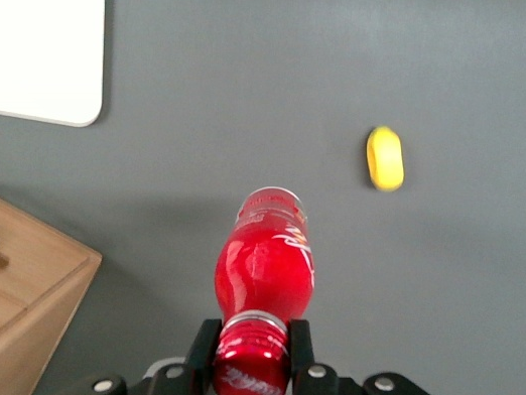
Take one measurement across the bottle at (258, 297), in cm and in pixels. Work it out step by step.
Physical size ≈ 4.1 cm
Endpoints: (216, 297), (308, 299)
Apparent size = √((308 − 216)² + (299 − 297)²) = 92 px
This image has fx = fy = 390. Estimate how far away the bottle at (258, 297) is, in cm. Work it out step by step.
Depth = focal length × physical size ÷ apparent size = 390 × 4.1 ÷ 92 = 17.4 cm
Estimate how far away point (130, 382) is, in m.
0.67
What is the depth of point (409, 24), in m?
0.51
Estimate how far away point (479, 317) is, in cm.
63.6
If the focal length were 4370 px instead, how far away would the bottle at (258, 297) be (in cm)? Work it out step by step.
Depth = focal length × physical size ÷ apparent size = 4370 × 4.1 ÷ 92 = 194.8 cm
